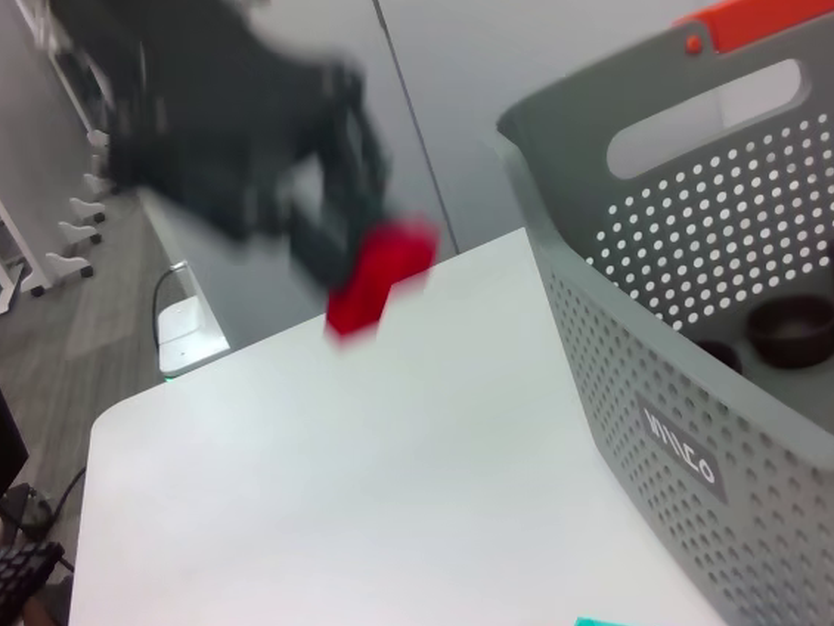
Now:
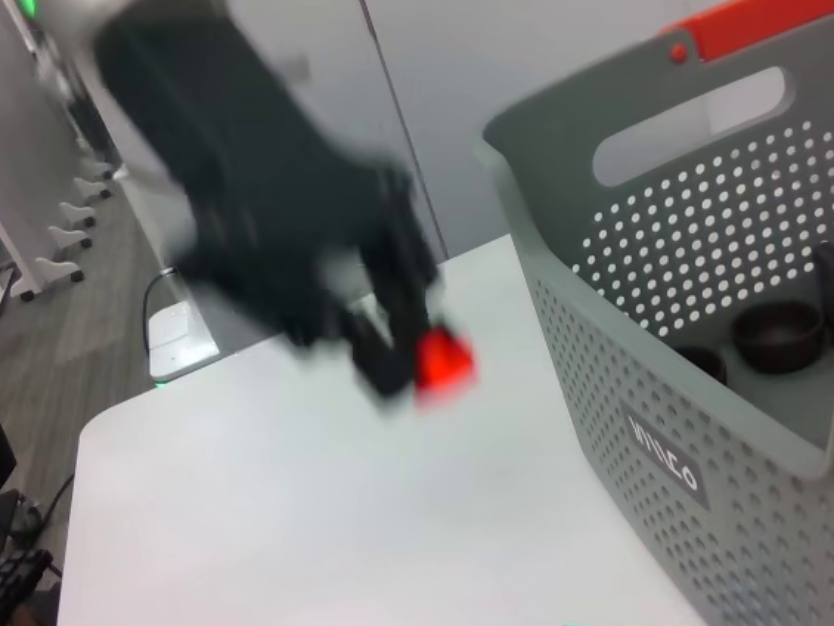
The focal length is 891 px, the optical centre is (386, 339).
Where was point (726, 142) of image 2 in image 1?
[742, 135]
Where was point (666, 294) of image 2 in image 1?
[680, 288]
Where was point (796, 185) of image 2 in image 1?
[811, 178]
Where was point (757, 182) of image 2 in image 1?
[773, 175]
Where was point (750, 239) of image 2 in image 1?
[765, 233]
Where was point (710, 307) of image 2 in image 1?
[725, 302]
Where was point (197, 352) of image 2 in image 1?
[206, 346]
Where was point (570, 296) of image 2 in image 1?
[586, 287]
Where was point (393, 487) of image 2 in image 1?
[405, 481]
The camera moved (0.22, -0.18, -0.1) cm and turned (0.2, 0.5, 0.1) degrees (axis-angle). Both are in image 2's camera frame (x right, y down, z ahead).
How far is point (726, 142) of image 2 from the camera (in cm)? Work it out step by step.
Same point in image 1: (742, 135)
Lens distortion: small
Without the rotation = (742, 135) rotated by (-0.2, -0.5, -0.1) degrees = (732, 138)
Shift in x = 732 − 726 = 6 px, too small to triangulate
Depth ≈ 46.4 cm
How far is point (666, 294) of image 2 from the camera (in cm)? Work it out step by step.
Same point in image 1: (680, 288)
Lens distortion: small
Without the rotation = (680, 288) rotated by (-0.2, -0.5, -0.1) degrees = (671, 291)
Shift in x = 671 − 666 = 5 px, too small to triangulate
Depth ≈ 48.7 cm
